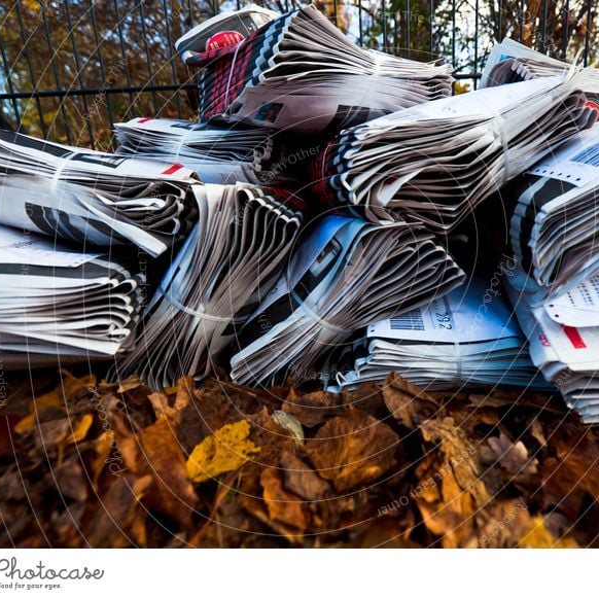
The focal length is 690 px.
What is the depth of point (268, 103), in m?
0.80
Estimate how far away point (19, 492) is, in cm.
55.1
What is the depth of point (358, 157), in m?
0.71
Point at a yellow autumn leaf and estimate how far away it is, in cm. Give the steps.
Pixel: (221, 452)
Edges: (187, 476), (249, 432)
Size in the image = sqrt((249 - 187)**2 + (476 - 432)**2) = 76 px
True size ~ 6.7 cm
Distance from the camera = focal length * true size / size in the image = 690 * 6.7 / 76 = 60.8 cm
